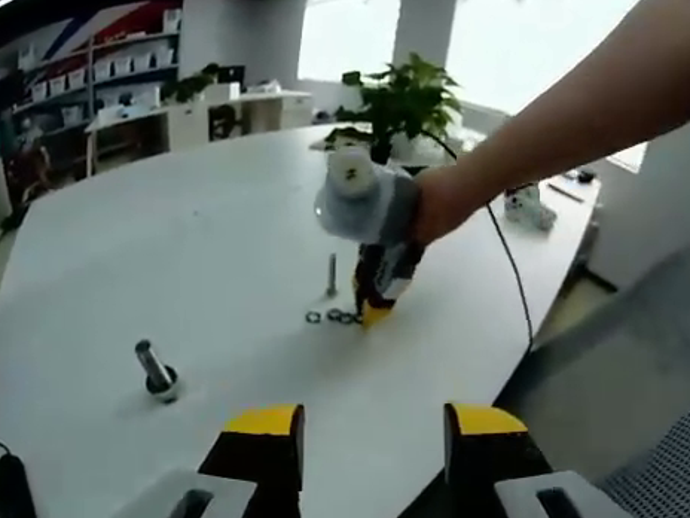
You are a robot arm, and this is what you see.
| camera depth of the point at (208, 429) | 0.238 metres. |
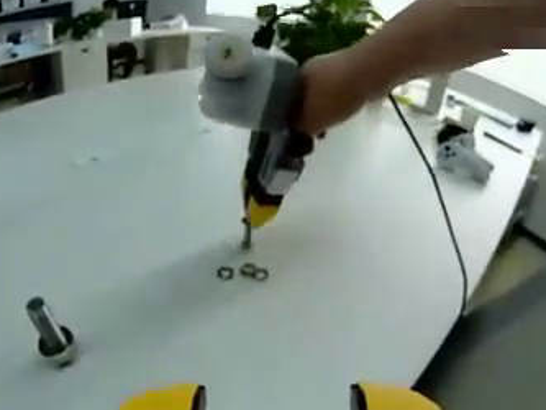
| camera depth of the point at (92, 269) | 0.345 metres. |
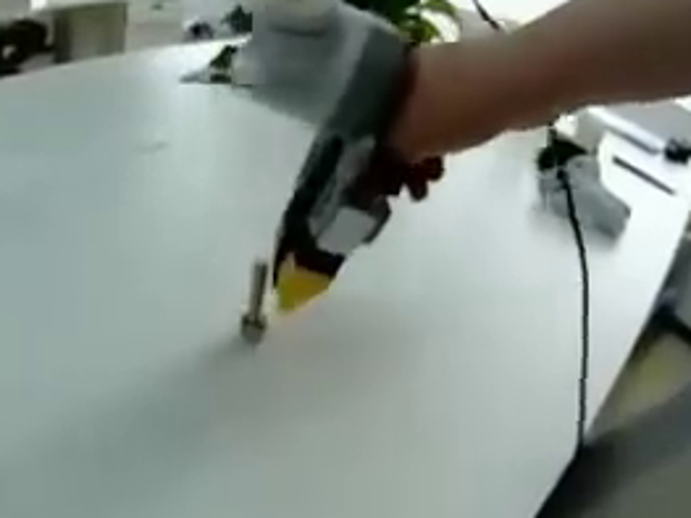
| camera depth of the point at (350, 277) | 0.473 metres. |
